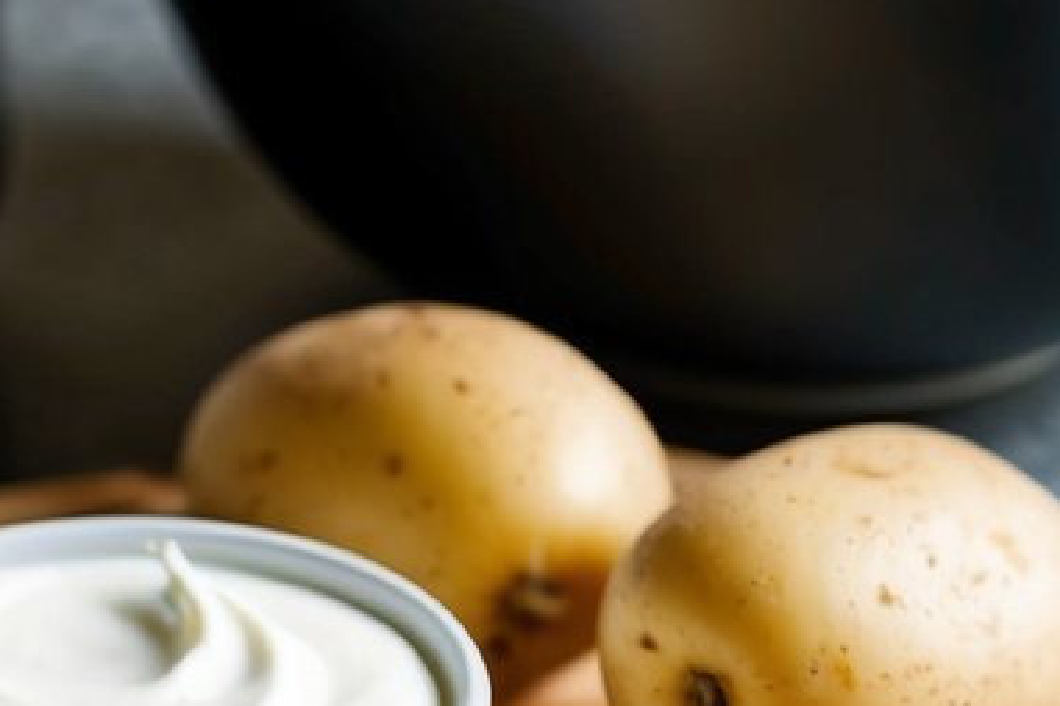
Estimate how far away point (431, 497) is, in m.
0.745
